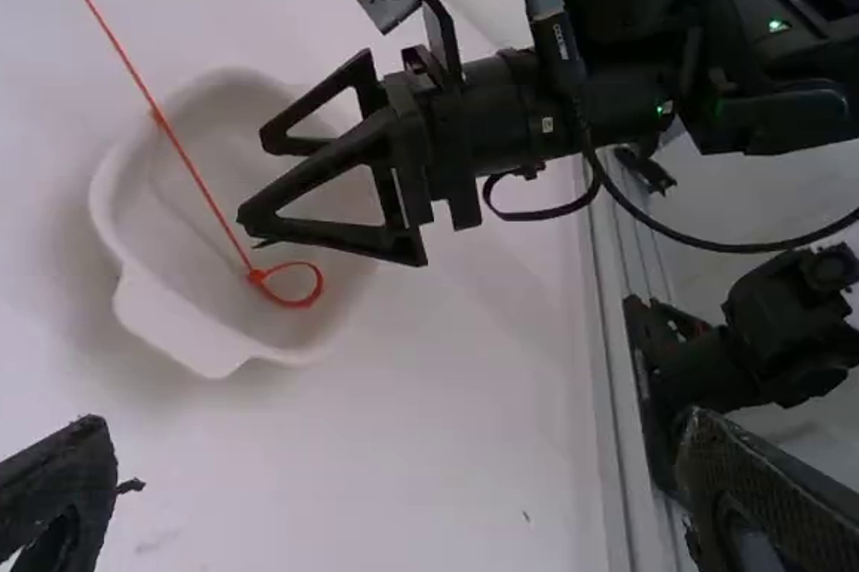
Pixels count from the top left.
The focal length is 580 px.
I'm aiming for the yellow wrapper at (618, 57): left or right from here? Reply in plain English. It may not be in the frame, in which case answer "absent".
absent
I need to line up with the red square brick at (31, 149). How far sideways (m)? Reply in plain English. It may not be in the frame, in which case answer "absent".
absent
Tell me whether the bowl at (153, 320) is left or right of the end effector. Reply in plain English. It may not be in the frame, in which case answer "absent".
Measured against the claw, the bowl at (153, 320) lies left.
